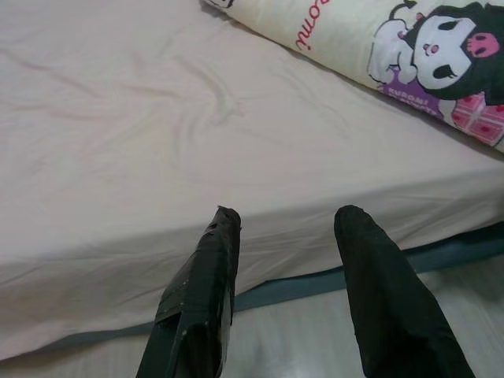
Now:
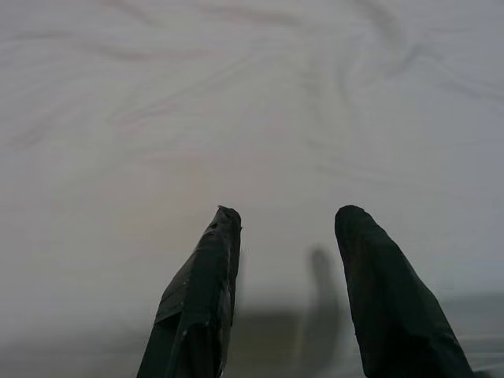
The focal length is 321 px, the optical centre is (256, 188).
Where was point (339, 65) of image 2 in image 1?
[192, 124]
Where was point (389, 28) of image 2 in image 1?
[220, 102]
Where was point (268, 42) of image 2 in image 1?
[163, 111]
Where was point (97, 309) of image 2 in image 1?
[89, 231]
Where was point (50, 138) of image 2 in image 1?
[60, 167]
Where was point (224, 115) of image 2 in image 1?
[139, 152]
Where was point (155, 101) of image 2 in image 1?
[107, 147]
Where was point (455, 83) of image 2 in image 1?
[240, 131]
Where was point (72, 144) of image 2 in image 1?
[71, 169]
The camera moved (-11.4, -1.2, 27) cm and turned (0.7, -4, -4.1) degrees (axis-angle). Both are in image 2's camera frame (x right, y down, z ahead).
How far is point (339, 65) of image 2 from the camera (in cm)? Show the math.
In image 1: (192, 124)
Lens distortion: small
Without the rotation = (192, 124) rotated by (-0.7, 4, 4.1) degrees = (220, 125)
Parallax in x = 220 − 339 = -119 px
Pixels from centre = 220 − 256 = -36 px
Depth = (focal length × move right − pixels from centre × move ahead) ÷ parallax = (321 × (-11.4) − (-36) × 27) ÷ (-119) = (-3659.4 − (-972)) ÷ (-119) = -2687.4 ÷ (-119) = 22.6 cm
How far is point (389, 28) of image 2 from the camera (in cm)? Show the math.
In image 1: (220, 102)
Lens distortion: small
Without the rotation = (220, 102) rotated by (-0.7, 4, 4.1) degrees = (249, 105)
Parallax in x = 249 − 389 = -140 px
Pixels from centre = 249 − 256 = -7 px
Depth = (focal length × move right − pixels from centre × move ahead) ÷ parallax = (321 × (-11.4) − (-7) × 27) ÷ (-140) = (-3659.4 − (-189)) ÷ (-140) = -3470.4 ÷ (-140) = 24.8 cm
